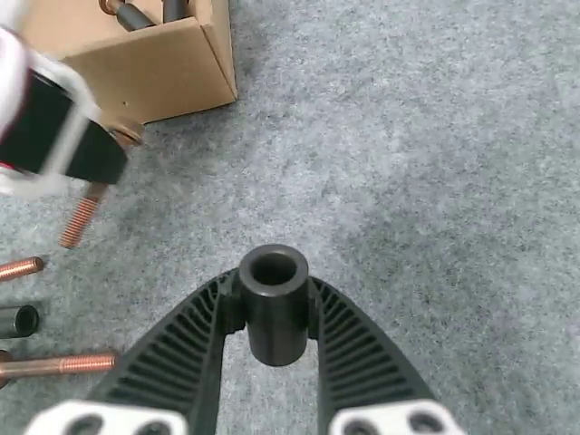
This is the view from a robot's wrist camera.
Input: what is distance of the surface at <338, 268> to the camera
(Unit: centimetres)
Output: 22.5 centimetres
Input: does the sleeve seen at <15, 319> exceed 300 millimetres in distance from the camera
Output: No
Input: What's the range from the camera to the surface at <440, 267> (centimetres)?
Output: 21.7 centimetres
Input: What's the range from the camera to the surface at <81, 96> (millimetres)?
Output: 156 millimetres
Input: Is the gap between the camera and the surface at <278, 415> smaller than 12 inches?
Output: Yes
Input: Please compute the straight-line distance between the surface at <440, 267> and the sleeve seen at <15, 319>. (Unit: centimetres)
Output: 23.2 centimetres
